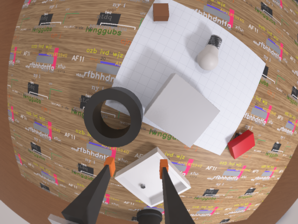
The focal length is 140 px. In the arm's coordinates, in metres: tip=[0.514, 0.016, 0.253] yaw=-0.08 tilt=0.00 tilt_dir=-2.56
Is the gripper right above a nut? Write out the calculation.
Nut: at (143, 185)
Going straight down, the gripper lands at: (144, 122)
Error right in the picture ≈ -0.004 m
Error up in the picture ≈ -0.179 m
Picture right, in the arm's axes = (cos(yaw), sin(yaw)) = (cos(-0.08), sin(-0.08)) = (0.997, -0.080)
Picture up, in the arm's axes = (-sin(yaw), cos(yaw)) = (0.080, 0.997)
Move = error right × picture right + error up × picture up = -0.004 × (0.997, -0.080) + (-0.179) × (0.080, 0.997) = (-0.018, -0.178) m
Goal = tip + move = (0.514, 0.016) + (-0.018, -0.178) = (0.496, -0.162) m
Length of the move = √((-0.018)² + (-0.178)²) = 0.179 m
Lined up (within 0.02 m)? 0.179 ≥ 0.02, so no
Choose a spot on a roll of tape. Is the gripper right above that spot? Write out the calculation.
Roll of tape: at (102, 128)
Going straight down, the gripper lands at: (144, 122)
Error right in the picture ≈ -0.088 m
Error up in the picture ≈ -0.006 m
Picture right, in the arm's axes = (cos(yaw), sin(yaw)) = (cos(-0.08), sin(-0.08)) = (0.997, -0.080)
Picture up, in the arm's axes = (-sin(yaw), cos(yaw)) = (0.080, 0.997)
Move = error right × picture right + error up × picture up = -0.088 × (0.997, -0.080) + (-0.006) × (0.080, 0.997) = (-0.088, 0.001) m
Goal = tip + move = (0.514, 0.016) + (-0.088, 0.001) = (0.426, 0.017) m
Length of the move = √((-0.088)² + 0.001²) = 0.088 m
Lined up (within 0.02 m)? 0.088 ≥ 0.02, so no
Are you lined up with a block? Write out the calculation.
Block: at (160, 12)
Going straight down, the gripper lands at: (144, 122)
Error right in the picture ≈ 0.031 m
Error up in the picture ≈ 0.226 m
Picture right, in the arm's axes = (cos(yaw), sin(yaw)) = (cos(-0.08), sin(-0.08)) = (0.997, -0.080)
Picture up, in the arm's axes = (-sin(yaw), cos(yaw)) = (0.080, 0.997)
Move = error right × picture right + error up × picture up = 0.031 × (0.997, -0.080) + 0.226 × (0.080, 0.997) = (0.049, 0.223) m
Goal = tip + move = (0.514, 0.016) + (0.049, 0.223) = (0.563, 0.239) m
Length of the move = √(0.049² + 0.223²) = 0.228 m
Lined up (within 0.02 m)? 0.228 ≥ 0.02, so no
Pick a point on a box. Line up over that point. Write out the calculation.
Box: at (181, 110)
Going straight down, the gripper lands at: (144, 122)
Error right in the picture ≈ 0.068 m
Error up in the picture ≈ 0.043 m
Picture right, in the arm's axes = (cos(yaw), sin(yaw)) = (cos(-0.08), sin(-0.08)) = (0.997, -0.080)
Picture up, in the arm's axes = (-sin(yaw), cos(yaw)) = (0.080, 0.997)
Move = error right × picture right + error up × picture up = 0.068 × (0.997, -0.080) + 0.043 × (0.080, 0.997) = (0.071, 0.037) m
Goal = tip + move = (0.514, 0.016) + (0.071, 0.037) = (0.585, 0.053) m
Length of the move = √(0.071² + 0.037²) = 0.080 m
Already lined up (within 0.02 m)? 0.080 ≥ 0.02, so no
